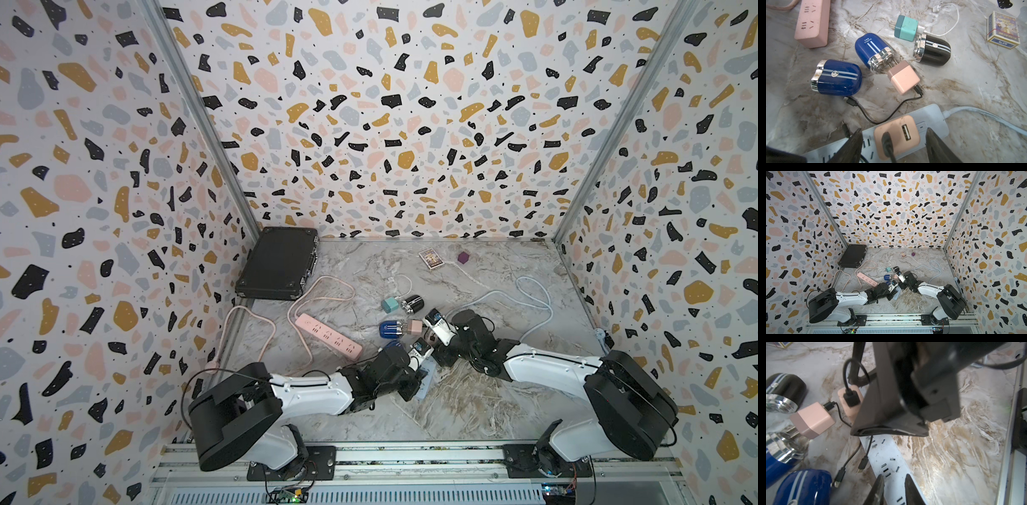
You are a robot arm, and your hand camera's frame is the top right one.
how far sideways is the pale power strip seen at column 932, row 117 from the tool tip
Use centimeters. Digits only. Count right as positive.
5.5
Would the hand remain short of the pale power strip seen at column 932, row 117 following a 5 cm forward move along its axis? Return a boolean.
False
